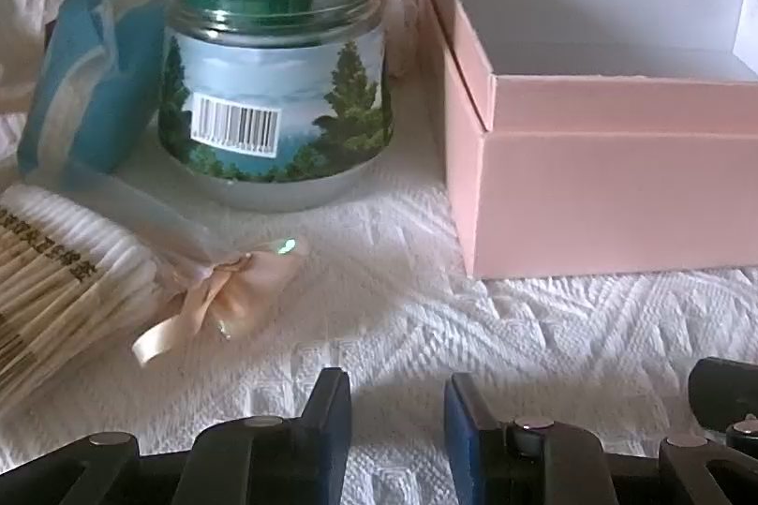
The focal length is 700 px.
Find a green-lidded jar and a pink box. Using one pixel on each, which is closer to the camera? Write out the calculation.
Green-lidded jar: at (276, 111), depth ≈ 22.1 cm
Pink box: at (651, 103), depth ≈ 18.6 cm
Comparison: 18.6 < 22.1
Closer to the camera: pink box
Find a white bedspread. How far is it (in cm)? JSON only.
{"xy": [386, 310], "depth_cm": 20.9}
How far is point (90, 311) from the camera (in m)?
0.173
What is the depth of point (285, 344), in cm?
19.4
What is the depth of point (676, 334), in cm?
20.2
